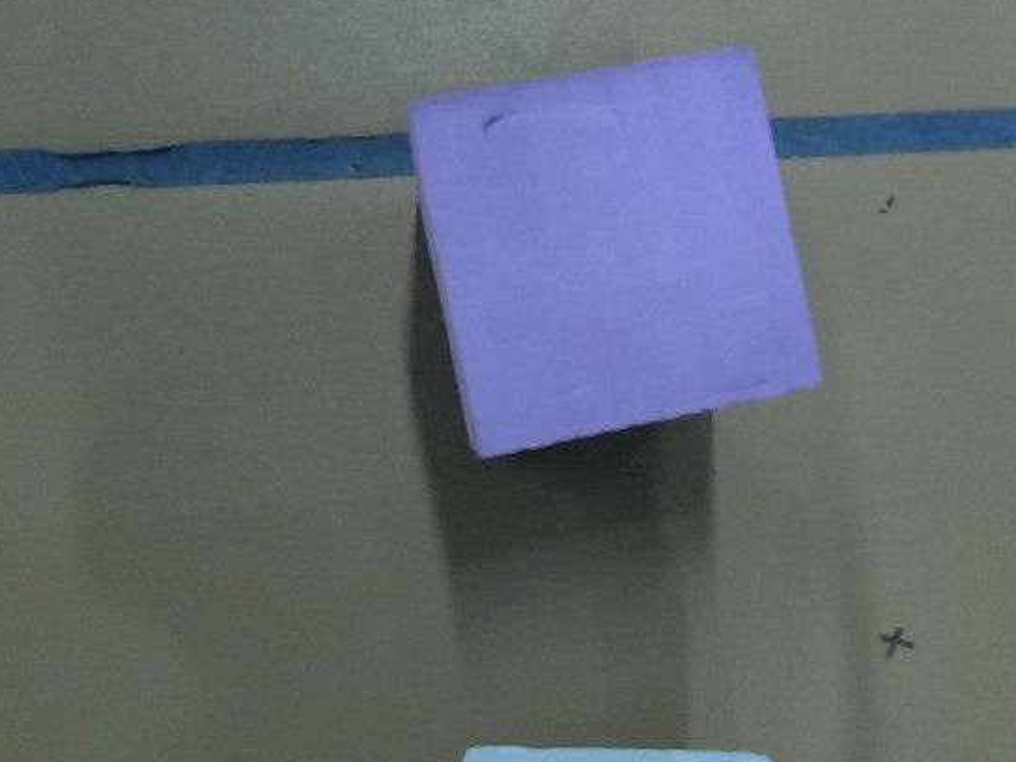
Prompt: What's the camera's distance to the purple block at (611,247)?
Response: About 5.7 inches.

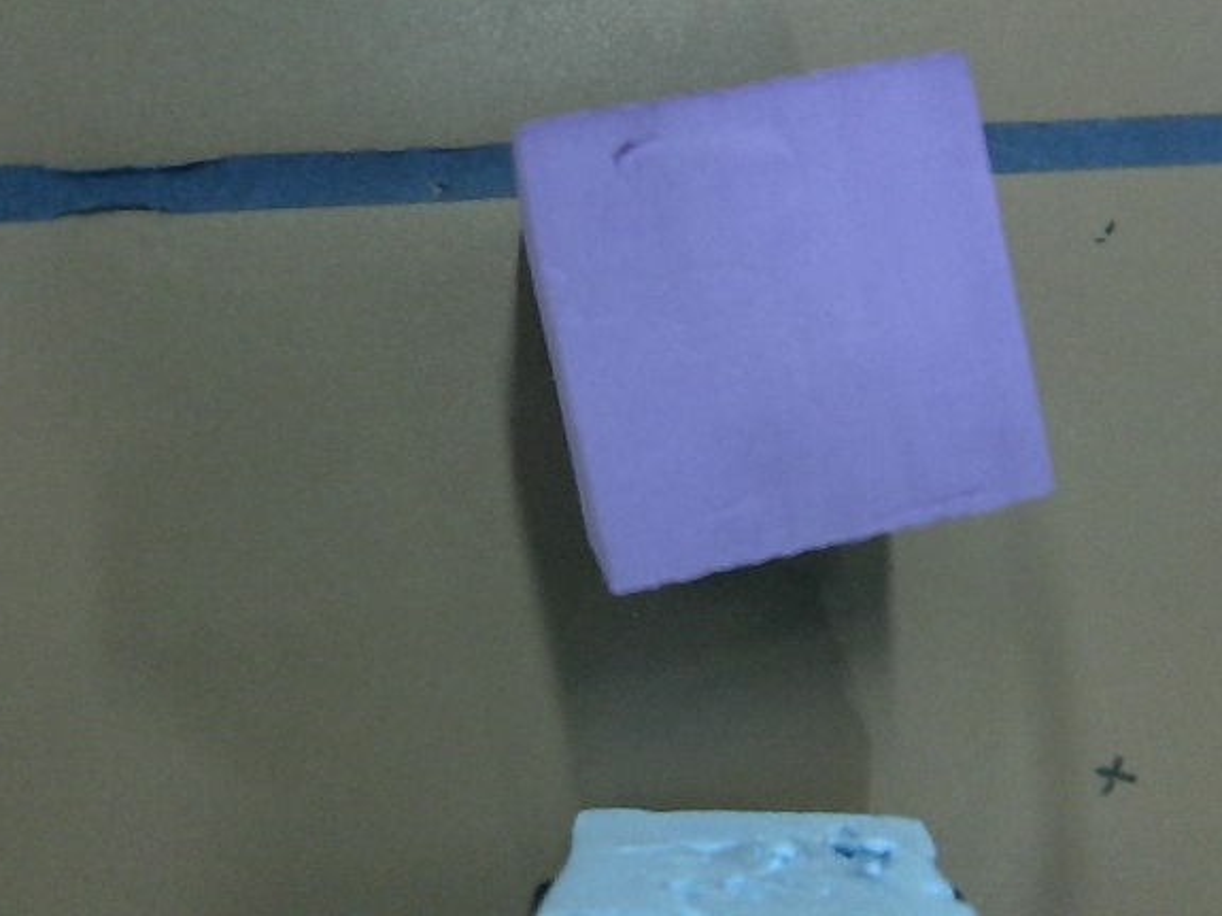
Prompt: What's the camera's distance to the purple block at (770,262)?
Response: About 4.9 inches.

